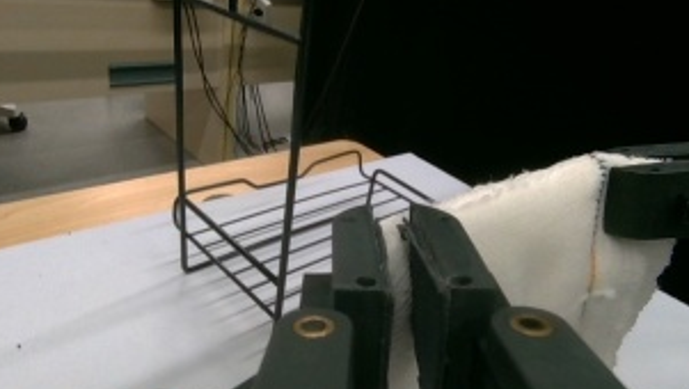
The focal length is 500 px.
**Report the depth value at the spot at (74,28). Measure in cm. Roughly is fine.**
127

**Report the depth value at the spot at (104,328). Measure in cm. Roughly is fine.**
30

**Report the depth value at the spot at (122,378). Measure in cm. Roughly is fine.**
27

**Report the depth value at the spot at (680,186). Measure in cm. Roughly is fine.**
15

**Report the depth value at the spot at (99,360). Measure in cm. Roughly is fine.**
28

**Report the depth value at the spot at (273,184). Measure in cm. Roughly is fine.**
53

